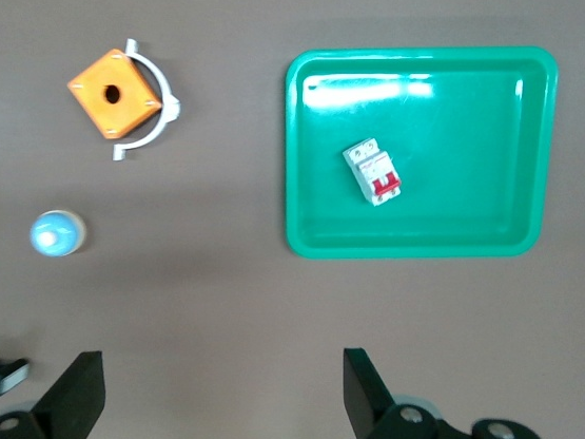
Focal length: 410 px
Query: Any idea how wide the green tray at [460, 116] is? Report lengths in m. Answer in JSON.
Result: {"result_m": 0.331}
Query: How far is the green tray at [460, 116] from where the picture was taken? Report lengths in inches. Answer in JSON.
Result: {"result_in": 20.7}
